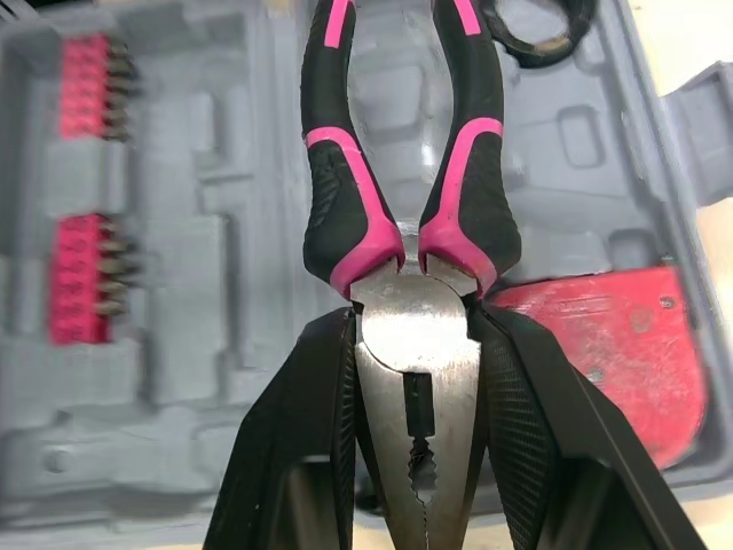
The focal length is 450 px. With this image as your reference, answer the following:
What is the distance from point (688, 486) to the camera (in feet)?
0.42

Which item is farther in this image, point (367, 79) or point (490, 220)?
point (367, 79)

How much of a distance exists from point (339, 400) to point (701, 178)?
0.14 metres

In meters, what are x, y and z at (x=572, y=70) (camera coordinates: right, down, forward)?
(0.075, -0.076, 0.167)

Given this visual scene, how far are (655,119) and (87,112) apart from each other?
0.674 ft

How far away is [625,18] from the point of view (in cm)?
15.9

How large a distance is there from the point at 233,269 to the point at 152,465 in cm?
7.0

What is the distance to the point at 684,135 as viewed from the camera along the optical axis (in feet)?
0.47

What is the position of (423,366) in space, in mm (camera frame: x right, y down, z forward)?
(10, 17, 82)

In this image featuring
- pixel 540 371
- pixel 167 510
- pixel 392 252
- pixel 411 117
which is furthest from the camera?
pixel 411 117

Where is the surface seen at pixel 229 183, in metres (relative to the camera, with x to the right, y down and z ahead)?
(-0.052, -0.034, 0.166)

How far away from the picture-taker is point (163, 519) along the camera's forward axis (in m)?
0.14

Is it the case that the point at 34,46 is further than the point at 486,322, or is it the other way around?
the point at 34,46

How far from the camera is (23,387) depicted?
15.8 cm

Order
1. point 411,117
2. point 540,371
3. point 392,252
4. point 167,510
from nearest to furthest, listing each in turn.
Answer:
point 540,371 < point 392,252 < point 167,510 < point 411,117

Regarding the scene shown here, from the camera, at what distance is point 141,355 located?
0.15m

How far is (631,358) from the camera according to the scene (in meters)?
0.13

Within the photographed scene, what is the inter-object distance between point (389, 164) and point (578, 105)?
0.07 m

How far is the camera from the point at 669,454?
12.2cm

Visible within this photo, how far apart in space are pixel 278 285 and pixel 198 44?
4.42 inches

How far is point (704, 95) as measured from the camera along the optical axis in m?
0.14
